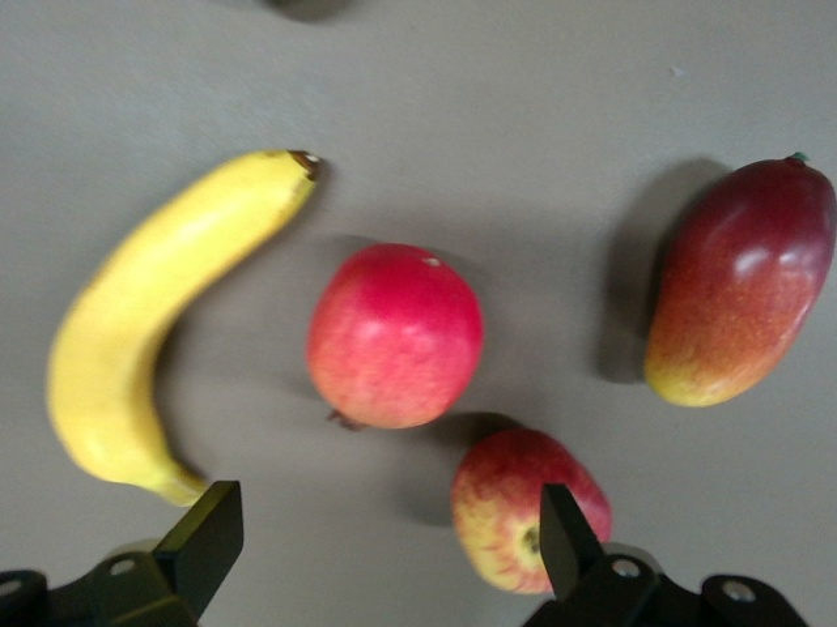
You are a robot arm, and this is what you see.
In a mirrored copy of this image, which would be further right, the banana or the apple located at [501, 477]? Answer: The banana.
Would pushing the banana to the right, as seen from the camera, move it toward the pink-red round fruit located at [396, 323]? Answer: Yes.
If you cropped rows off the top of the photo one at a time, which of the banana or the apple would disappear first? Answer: The banana.
